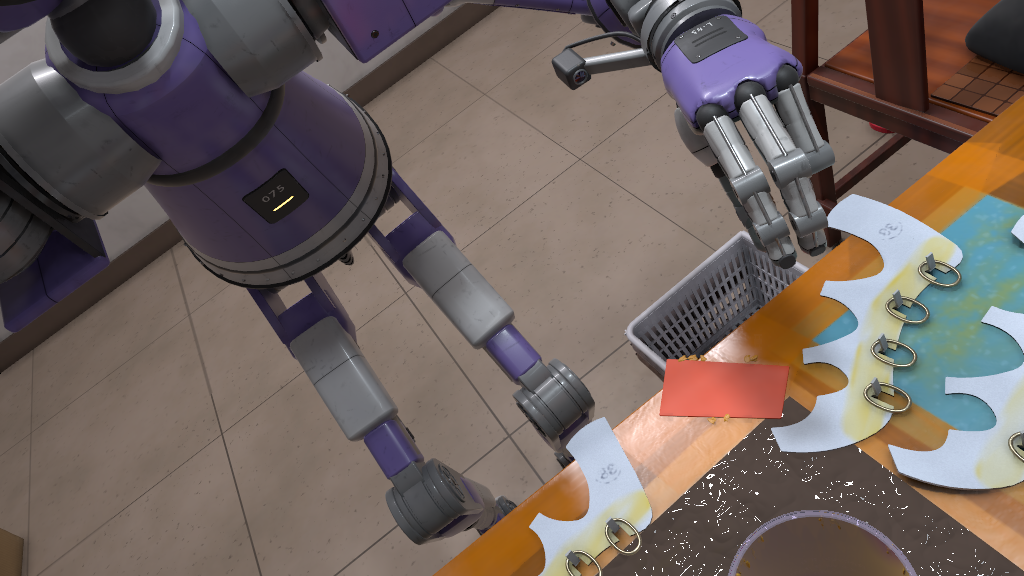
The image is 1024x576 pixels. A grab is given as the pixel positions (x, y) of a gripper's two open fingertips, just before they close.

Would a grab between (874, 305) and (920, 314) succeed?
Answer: Yes

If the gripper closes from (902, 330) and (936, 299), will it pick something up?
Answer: No

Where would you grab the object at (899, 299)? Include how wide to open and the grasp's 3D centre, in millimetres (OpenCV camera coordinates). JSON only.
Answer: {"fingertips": [[884, 320], [918, 290]], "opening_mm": 33, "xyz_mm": [275, 12, 521]}

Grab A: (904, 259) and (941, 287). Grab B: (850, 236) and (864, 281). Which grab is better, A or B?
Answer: A

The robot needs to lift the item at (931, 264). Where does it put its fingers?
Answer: [[905, 289], [956, 247]]

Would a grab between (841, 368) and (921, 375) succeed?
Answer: No

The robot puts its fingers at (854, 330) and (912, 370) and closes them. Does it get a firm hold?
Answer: Yes

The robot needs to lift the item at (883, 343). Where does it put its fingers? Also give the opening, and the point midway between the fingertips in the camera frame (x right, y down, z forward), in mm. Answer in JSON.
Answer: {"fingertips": [[868, 377], [903, 321]], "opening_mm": 51, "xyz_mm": [256, 42, 505]}

